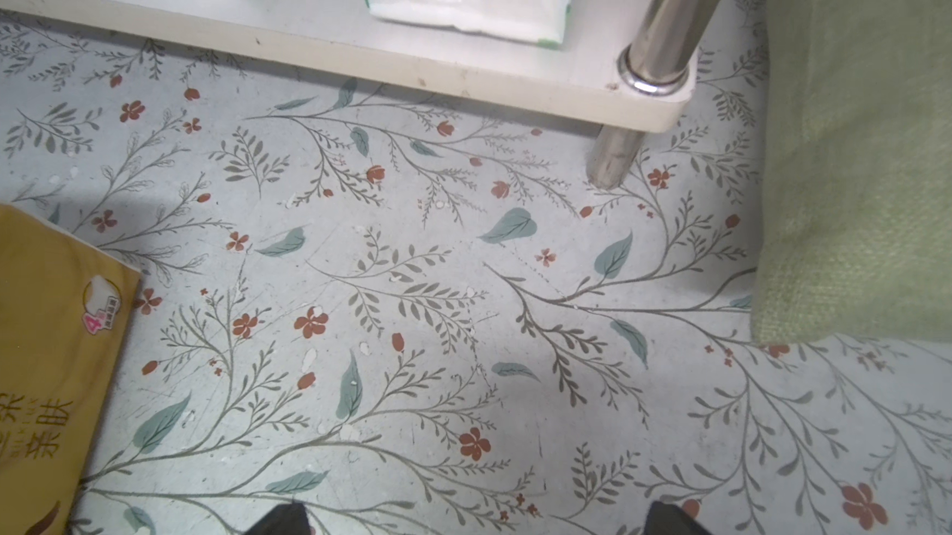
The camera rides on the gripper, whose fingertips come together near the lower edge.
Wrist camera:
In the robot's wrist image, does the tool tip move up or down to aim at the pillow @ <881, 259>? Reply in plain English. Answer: Needs to go up.
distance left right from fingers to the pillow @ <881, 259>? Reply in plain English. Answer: For the pillow @ <881, 259>: 12.6 cm right.
